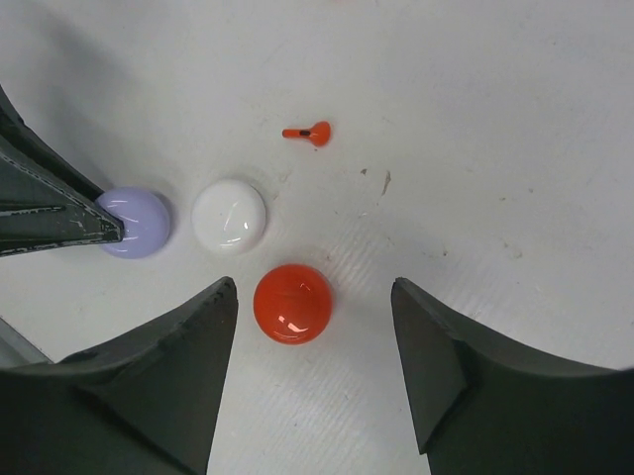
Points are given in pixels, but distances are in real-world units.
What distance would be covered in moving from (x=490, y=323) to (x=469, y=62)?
0.16 m

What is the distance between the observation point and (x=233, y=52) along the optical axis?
0.27 m

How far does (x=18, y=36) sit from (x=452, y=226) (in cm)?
36.9

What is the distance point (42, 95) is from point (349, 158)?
0.823 feet

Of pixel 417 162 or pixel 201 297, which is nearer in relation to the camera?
pixel 201 297

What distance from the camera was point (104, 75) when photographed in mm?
292

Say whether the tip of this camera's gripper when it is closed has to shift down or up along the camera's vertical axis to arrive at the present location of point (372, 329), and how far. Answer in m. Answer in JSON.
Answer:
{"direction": "down", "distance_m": 0.037}

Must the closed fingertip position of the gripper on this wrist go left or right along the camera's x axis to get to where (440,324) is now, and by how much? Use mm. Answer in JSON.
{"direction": "right", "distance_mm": 32}

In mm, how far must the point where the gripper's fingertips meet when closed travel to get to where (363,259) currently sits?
99

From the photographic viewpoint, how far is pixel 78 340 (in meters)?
0.28

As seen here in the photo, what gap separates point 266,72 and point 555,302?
236 millimetres

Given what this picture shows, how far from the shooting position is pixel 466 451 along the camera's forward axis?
0.261 feet

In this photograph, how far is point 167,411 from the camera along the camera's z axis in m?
0.08

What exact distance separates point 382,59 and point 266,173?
0.353ft

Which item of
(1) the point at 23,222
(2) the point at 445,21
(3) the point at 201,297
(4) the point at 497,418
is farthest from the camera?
(2) the point at 445,21

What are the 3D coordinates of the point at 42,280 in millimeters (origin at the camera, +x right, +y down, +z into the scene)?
(-207, 30, 286)

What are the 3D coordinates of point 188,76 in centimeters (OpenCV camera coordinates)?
(-9.4, -11.9, 27.8)

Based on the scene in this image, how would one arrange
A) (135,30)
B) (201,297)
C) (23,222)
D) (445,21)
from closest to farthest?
(201,297) → (23,222) → (445,21) → (135,30)

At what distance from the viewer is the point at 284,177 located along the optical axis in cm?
25.8

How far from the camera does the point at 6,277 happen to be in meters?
0.29

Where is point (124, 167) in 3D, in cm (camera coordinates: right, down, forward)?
(-14.3, -5.3, 28.1)

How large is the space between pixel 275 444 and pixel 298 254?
122 mm

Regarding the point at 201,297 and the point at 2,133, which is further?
the point at 2,133

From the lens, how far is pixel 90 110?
291mm

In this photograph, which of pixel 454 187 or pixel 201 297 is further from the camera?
pixel 454 187

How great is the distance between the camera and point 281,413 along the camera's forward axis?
24.5 cm

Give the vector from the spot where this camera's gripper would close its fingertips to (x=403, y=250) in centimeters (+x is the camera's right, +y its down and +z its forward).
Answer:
(5.4, -1.1, 9.0)
